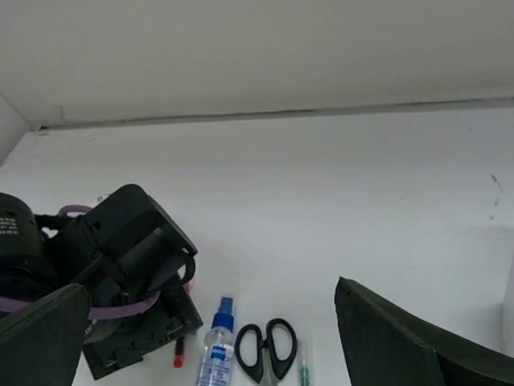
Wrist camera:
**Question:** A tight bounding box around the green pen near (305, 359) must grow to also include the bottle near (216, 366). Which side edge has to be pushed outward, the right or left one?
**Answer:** left

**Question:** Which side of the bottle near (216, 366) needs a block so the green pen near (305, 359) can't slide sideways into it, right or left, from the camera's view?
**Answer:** right

